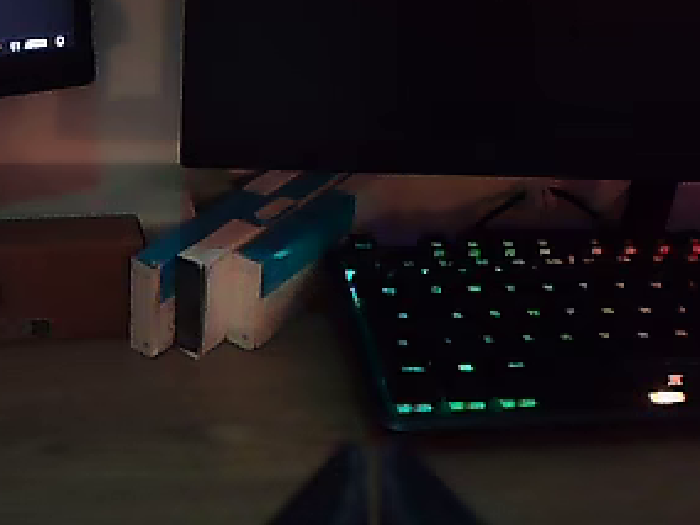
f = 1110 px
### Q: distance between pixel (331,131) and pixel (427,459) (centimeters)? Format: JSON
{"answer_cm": 15.0}

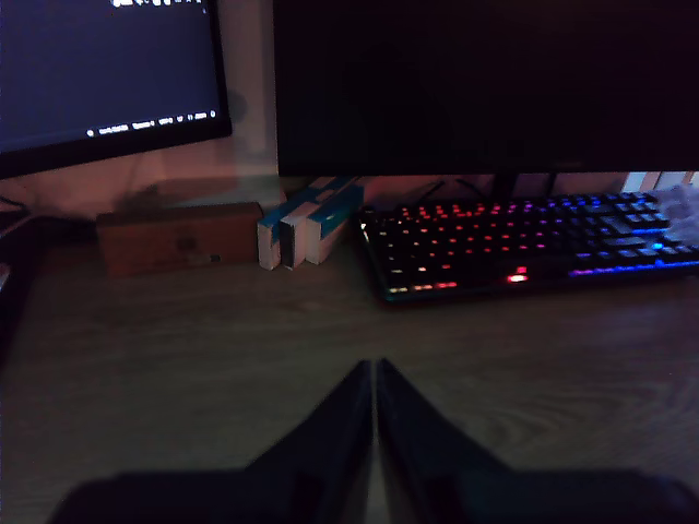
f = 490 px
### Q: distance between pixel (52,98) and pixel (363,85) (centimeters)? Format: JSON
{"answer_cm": 22.5}

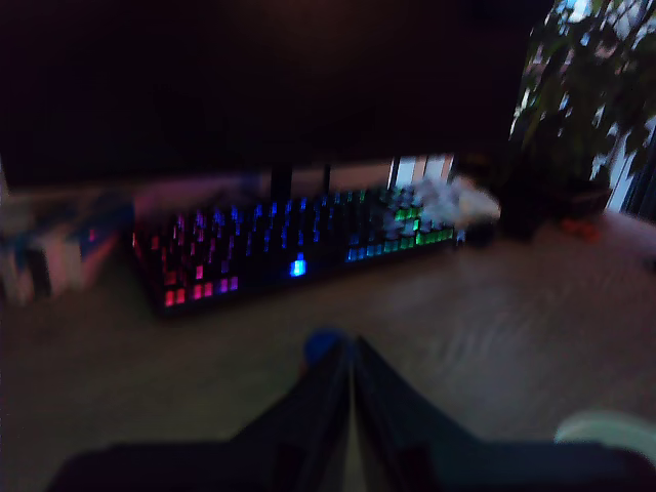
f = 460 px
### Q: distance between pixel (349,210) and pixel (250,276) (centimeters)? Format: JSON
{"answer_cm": 16.8}

